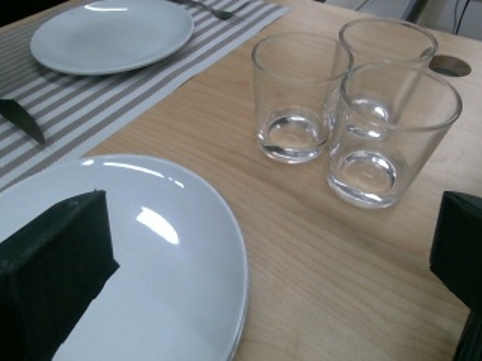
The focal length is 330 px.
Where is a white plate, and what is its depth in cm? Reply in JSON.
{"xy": [109, 36], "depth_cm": 43.2}
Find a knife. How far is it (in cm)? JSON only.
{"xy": [8, 107], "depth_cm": 33.3}
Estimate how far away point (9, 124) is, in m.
0.325
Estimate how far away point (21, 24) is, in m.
0.473
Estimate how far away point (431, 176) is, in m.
0.272
